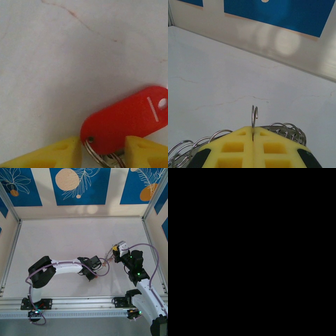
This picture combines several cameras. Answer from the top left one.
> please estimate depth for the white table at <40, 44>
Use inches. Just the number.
3.5
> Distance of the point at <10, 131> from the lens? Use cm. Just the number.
10.0
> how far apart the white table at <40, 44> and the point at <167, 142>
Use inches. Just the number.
3.1
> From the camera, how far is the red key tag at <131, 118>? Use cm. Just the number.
9.0
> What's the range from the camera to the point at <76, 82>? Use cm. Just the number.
9.3
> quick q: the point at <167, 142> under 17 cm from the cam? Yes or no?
yes
